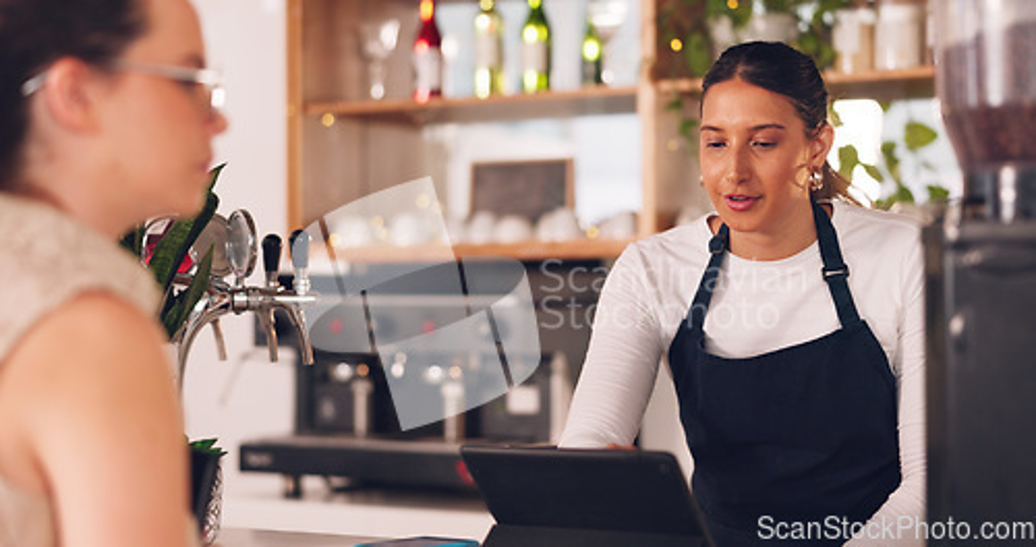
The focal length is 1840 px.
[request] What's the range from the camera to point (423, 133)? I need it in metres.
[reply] 4.86
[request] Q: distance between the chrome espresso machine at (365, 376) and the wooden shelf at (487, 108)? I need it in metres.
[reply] 0.79
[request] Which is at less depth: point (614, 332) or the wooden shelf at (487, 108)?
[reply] point (614, 332)
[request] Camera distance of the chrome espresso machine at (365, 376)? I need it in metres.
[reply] 4.43
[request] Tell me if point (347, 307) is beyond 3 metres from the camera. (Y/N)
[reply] Y
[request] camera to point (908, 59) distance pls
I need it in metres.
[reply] 4.19
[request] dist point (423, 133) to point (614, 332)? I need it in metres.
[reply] 1.83
